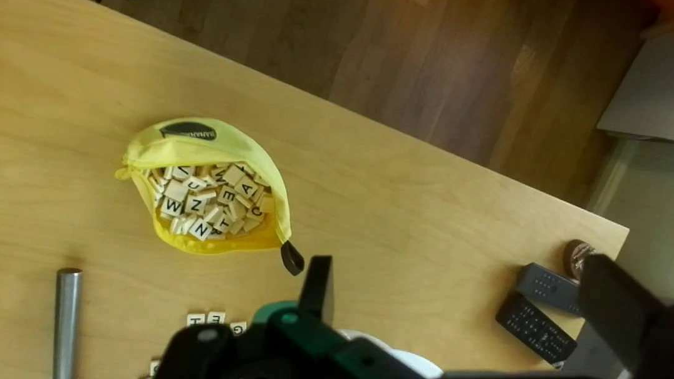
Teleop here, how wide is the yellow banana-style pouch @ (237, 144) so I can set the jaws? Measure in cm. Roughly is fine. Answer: approximately 16 cm
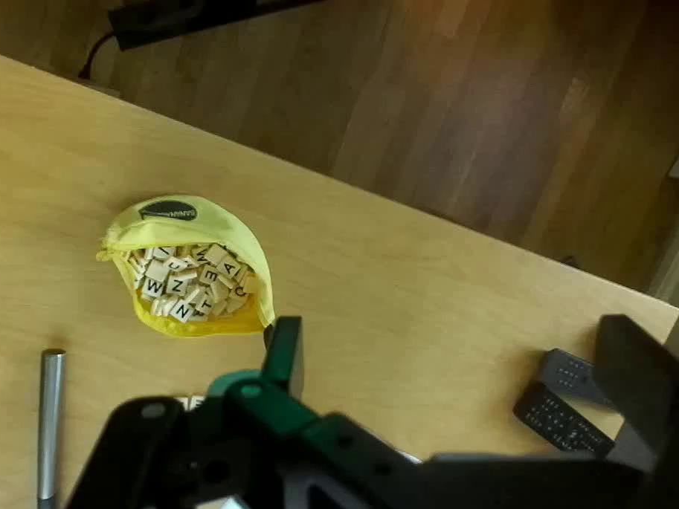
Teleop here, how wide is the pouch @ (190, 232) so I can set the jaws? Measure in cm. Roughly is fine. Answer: approximately 14 cm
